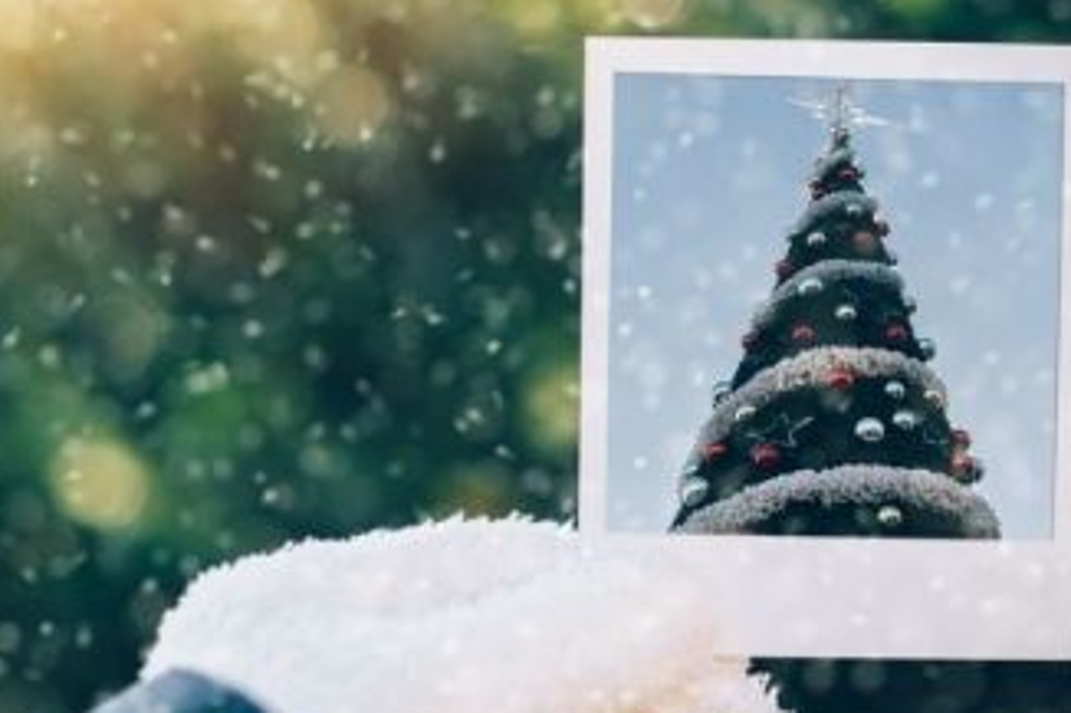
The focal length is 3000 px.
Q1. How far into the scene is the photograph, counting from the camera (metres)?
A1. 0.566 meters

